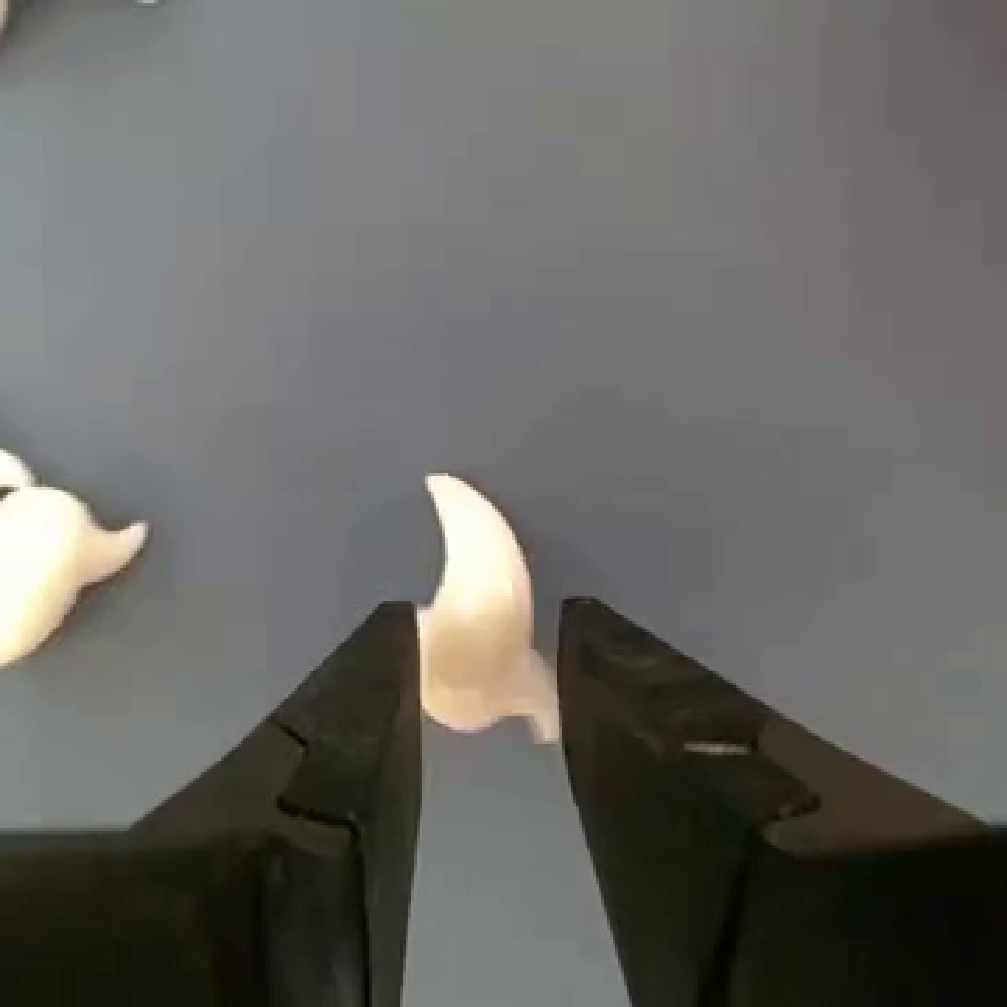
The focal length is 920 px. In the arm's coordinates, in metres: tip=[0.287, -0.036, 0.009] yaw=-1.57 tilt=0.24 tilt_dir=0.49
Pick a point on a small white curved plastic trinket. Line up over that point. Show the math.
Small white curved plastic trinket: at (479, 616)
Spot straight below the gripper: (486, 630)
Error right in the image: about -0.001 m
Error up in the image: about 0.002 m
Image right, in the arm's axes = (cos(yaw), sin(yaw)) = (cos(-1.57), sin(-1.57)) = (0.001, -1.000)
Image up, in the arm's axes = (-sin(yaw), cos(yaw)) = (1.000, 0.001)
Move = error right * image right + error up * image up = -0.001 * (0.001, -1.000) + 0.002 * (1.000, 0.001) = (0.002, 0.001) m
New position = tip + move = (0.287, -0.036) + (0.002, 0.001) = (0.289, -0.035) m
Distance to move = sqrt(0.002^2 + 0.001^2) = 0.002 m
Lined up already (within 0.02 m)? 0.002 < 0.02, so yes
